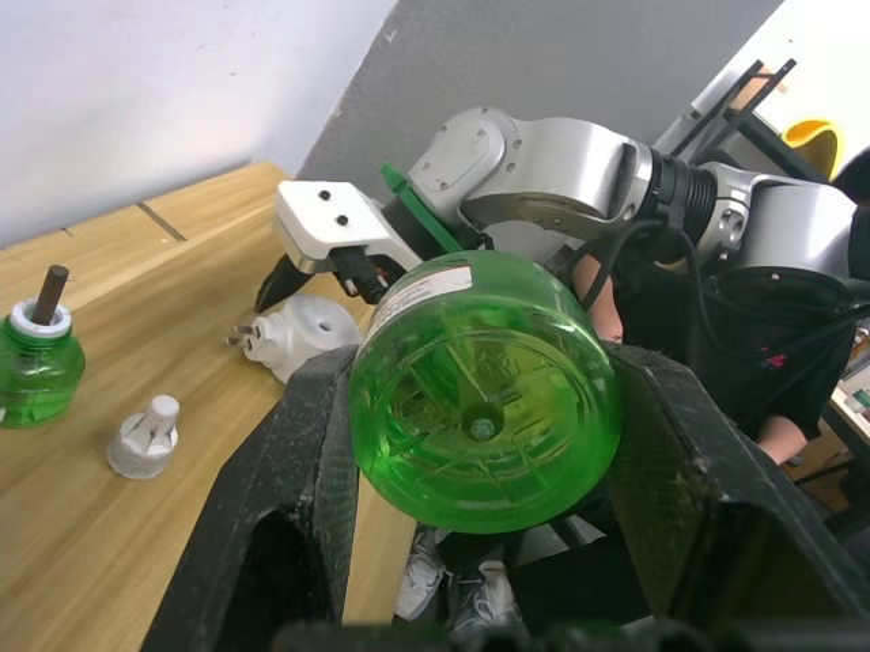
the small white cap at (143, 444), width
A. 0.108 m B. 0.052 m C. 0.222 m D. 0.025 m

D.

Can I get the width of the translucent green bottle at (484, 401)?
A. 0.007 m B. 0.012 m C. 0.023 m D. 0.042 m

D.

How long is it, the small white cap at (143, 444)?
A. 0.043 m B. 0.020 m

A.

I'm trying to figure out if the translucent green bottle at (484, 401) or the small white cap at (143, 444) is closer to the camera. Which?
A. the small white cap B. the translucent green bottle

B.

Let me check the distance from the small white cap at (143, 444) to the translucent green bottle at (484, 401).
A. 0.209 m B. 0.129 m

A.

